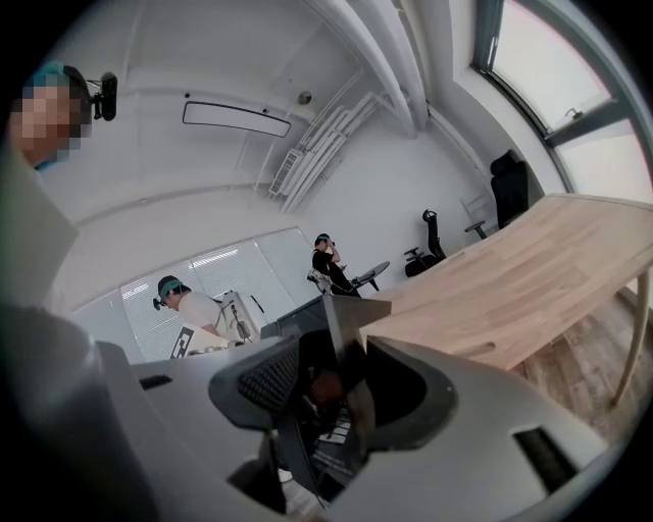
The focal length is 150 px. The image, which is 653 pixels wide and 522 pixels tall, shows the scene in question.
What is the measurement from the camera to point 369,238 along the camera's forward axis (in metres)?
2.66

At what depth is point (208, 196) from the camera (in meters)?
2.25

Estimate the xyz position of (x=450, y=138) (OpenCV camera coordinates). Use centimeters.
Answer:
(146.3, -148.2, 126.5)

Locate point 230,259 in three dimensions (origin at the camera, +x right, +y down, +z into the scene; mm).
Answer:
(-1484, -21, 2086)

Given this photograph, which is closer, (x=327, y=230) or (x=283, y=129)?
(x=283, y=129)

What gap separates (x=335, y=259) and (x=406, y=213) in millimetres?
1346

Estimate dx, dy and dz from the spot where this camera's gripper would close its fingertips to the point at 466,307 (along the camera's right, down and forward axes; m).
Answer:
(0.435, 0.092, 0.267)

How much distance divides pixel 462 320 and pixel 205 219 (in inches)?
121.25

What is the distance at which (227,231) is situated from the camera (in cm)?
224.1

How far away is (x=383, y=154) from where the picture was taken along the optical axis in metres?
2.11

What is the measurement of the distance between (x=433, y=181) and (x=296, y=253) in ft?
8.45

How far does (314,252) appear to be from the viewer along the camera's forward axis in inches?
81.47

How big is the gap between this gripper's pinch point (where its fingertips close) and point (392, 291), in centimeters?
98.4

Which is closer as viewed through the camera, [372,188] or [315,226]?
[372,188]

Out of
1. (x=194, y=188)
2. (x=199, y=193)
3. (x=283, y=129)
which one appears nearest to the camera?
(x=283, y=129)

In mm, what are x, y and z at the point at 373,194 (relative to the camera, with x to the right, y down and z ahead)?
(748, -1112, 2396)

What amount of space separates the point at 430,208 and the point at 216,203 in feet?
11.54

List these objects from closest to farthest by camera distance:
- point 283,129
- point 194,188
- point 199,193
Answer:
point 283,129 < point 194,188 < point 199,193

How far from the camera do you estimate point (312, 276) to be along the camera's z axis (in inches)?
77.86

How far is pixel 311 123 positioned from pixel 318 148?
16.68 inches

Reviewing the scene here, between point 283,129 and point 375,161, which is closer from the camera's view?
point 283,129

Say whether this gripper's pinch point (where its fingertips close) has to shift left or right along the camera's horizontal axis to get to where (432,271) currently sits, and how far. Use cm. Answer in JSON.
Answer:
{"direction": "right", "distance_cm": 61.0}

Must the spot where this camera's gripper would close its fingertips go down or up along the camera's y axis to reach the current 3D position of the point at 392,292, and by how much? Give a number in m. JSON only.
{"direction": "down", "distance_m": 0.152}

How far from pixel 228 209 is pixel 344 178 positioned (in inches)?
85.63

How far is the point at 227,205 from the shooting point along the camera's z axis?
2.42m

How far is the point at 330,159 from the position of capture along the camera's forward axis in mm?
2387

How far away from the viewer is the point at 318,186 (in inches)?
115.93
